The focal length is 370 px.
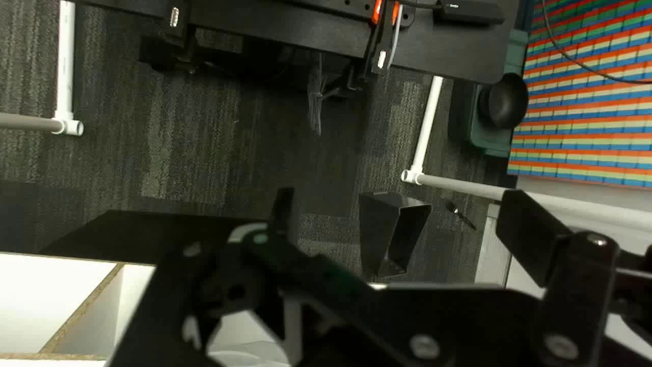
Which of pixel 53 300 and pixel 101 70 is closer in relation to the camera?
pixel 53 300

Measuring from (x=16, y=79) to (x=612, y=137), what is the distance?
61.55 inches

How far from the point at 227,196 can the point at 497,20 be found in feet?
2.950

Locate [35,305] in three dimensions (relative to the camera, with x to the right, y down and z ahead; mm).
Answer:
(-484, 200, 621)

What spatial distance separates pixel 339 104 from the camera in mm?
1225

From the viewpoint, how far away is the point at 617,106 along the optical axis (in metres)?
0.951

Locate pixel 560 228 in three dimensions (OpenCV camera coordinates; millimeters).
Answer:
(78, 14, 125)

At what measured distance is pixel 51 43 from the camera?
99.4 centimetres

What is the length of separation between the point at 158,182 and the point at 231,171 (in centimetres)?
21.4

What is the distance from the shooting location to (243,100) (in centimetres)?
114.3

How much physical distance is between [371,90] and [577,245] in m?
1.187

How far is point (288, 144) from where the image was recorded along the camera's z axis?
119.6cm

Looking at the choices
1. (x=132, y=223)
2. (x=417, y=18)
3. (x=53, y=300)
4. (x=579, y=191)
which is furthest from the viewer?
(x=579, y=191)

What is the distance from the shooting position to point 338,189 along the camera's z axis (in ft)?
4.130

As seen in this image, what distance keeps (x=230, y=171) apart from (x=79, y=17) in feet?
1.866

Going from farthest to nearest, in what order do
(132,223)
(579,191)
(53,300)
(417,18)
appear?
(579,191) > (132,223) > (53,300) > (417,18)

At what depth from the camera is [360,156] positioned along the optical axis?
1.265 metres

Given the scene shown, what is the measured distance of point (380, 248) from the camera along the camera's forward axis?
1143 millimetres

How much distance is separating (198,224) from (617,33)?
1.210 m

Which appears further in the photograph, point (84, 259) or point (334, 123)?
point (334, 123)

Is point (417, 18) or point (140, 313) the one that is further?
point (417, 18)

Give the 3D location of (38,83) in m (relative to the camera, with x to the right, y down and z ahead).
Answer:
(-0.776, -0.272, 1.005)

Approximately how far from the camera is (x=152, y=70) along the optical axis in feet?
3.510
